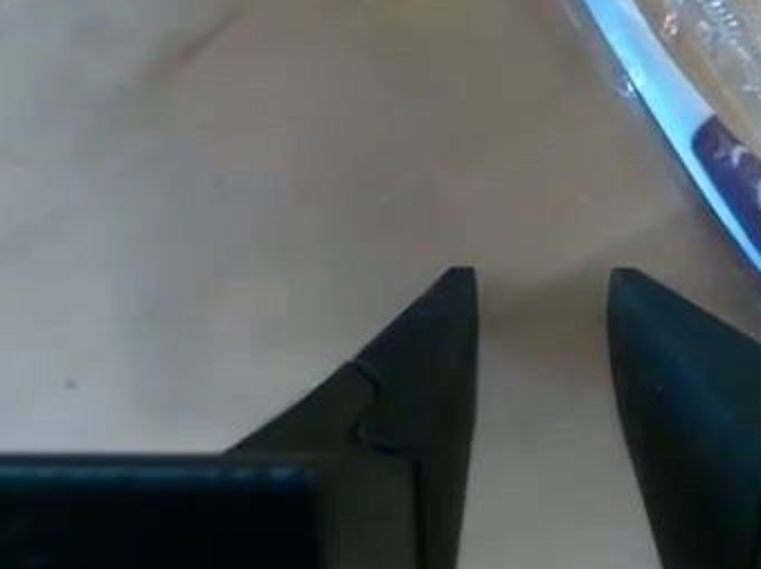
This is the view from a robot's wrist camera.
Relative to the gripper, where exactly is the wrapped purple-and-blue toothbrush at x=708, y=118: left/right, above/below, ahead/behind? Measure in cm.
right by 2.3, up by 2.9 and forward by 0.4
